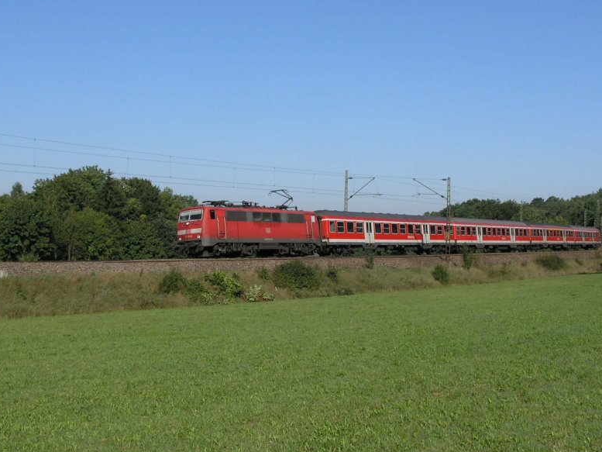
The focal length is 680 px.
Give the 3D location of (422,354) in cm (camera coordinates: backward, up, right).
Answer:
(-1616, -308, 291)

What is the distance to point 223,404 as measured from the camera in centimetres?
1118

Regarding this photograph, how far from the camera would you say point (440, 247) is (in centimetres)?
5959

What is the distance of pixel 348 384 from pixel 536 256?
5521 centimetres

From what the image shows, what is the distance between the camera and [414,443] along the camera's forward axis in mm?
8494

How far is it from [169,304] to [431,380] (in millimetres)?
22737

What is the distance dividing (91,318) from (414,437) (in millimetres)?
22366

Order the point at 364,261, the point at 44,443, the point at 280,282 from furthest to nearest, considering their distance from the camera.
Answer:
1. the point at 364,261
2. the point at 280,282
3. the point at 44,443

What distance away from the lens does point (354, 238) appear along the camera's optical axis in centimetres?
5005

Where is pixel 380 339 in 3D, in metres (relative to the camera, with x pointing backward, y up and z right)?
(-19.42, -3.27, 2.27)

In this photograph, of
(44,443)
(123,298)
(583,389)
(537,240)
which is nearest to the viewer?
(44,443)

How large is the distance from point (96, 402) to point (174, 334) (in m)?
10.6

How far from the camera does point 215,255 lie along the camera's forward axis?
41.3 m

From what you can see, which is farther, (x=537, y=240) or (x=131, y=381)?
(x=537, y=240)

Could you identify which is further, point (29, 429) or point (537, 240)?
point (537, 240)

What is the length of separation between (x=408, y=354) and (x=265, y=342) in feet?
16.0

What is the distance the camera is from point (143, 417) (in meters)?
10.5

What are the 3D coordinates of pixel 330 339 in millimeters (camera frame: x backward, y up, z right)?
(-19839, -3300, 863)

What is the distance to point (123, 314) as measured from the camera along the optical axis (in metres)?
30.0

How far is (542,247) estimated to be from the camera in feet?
249

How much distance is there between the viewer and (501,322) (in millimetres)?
22823

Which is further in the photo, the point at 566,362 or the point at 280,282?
the point at 280,282

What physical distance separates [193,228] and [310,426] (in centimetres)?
3026
